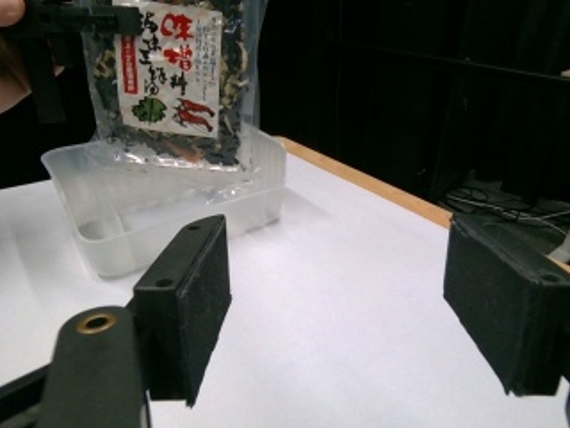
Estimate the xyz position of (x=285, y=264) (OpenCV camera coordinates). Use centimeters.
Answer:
(0.1, 5.3, 40.3)

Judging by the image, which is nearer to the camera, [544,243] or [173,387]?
[173,387]

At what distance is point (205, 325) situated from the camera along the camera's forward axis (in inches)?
3.22

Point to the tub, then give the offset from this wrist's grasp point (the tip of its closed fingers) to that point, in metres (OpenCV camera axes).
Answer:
(161,209), offset (-0.171, -0.012, 0.388)

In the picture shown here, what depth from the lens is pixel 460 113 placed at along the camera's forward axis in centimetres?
163.8

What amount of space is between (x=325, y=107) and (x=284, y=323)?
4.607 feet

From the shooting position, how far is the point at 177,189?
20.48 inches

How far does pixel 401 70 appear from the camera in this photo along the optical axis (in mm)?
1598

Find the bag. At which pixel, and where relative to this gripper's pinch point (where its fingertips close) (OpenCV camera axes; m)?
(173,81), offset (-0.122, -0.135, 0.269)

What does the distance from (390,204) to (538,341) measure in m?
0.47

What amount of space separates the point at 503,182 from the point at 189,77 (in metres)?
2.14

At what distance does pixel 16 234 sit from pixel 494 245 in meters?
0.50

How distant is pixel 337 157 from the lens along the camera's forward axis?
177.4cm

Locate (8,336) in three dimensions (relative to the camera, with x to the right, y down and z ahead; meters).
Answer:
(-0.221, 0.098, 0.320)

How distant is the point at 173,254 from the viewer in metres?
0.08

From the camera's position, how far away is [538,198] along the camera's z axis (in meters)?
1.99

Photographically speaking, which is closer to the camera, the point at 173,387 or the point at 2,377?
the point at 173,387

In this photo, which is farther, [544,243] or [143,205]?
[544,243]

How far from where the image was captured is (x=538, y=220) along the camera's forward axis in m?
1.80
